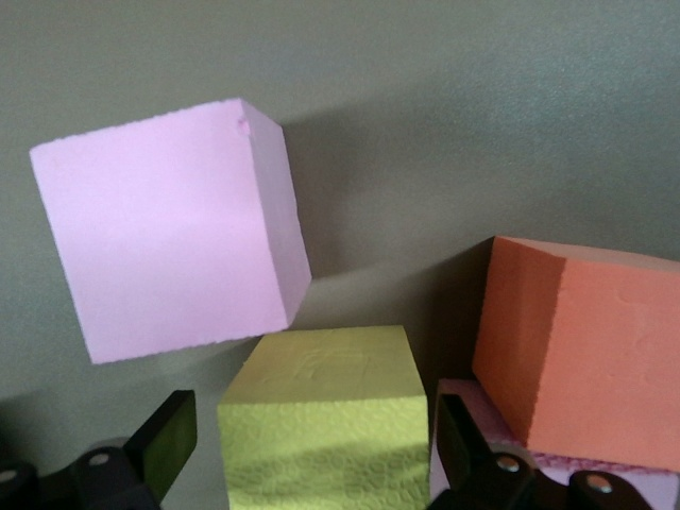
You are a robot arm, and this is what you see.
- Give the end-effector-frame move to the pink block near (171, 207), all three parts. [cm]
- Head 3.6 cm left, 8.1 cm up and 4.7 cm back.
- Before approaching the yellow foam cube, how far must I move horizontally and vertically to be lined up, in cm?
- Jog 0.5 cm right and 2.3 cm up.
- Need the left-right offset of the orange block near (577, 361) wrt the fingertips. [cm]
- About 7.7 cm right.
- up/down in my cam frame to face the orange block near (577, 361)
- Go up.
